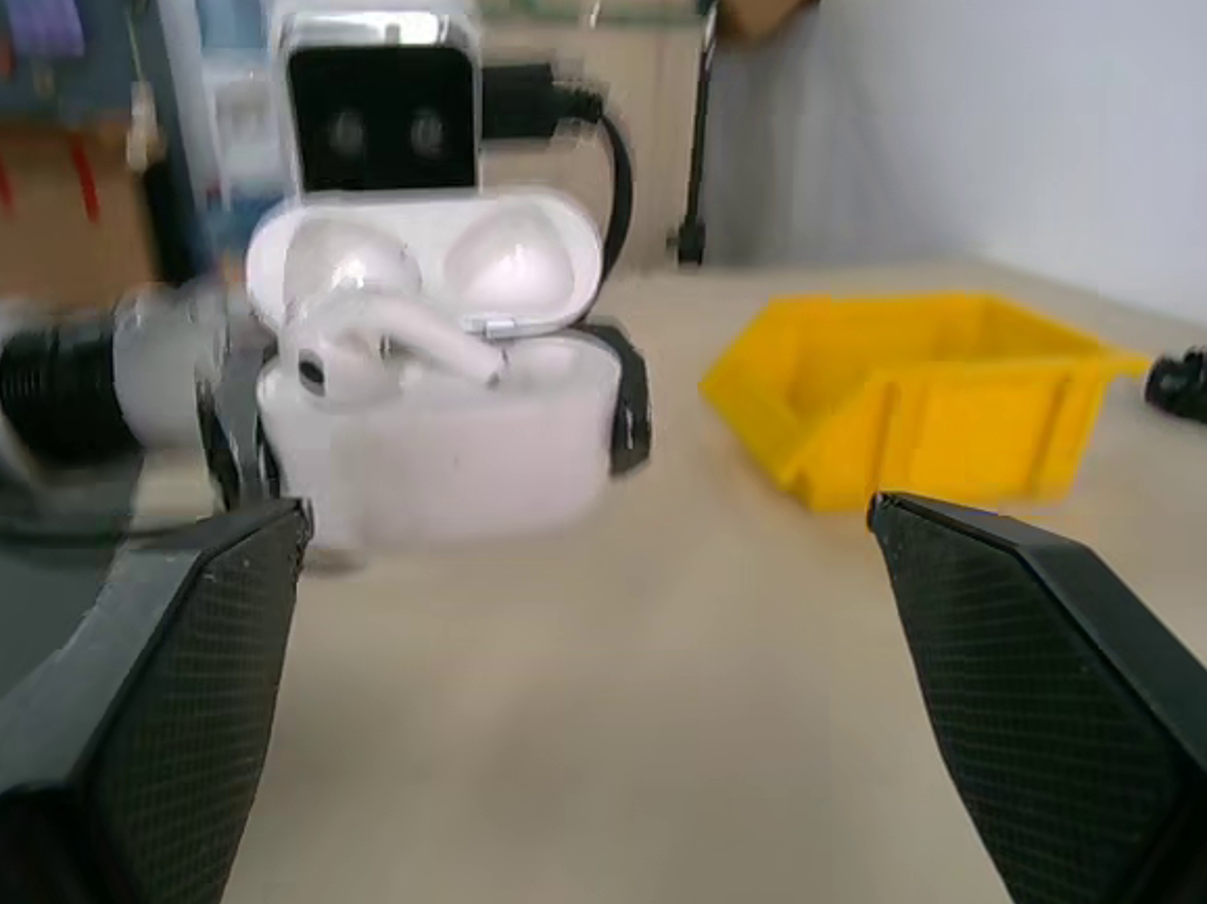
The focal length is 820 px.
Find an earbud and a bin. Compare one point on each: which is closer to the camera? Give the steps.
Earbud: pixel (510, 264), depth ≈ 16.7 cm
Bin: pixel (951, 397), depth ≈ 37.0 cm
Compare the depths: 16.7 < 37.0
Answer: earbud
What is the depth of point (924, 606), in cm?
9.2
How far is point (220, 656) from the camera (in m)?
0.07
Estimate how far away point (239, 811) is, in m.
0.08
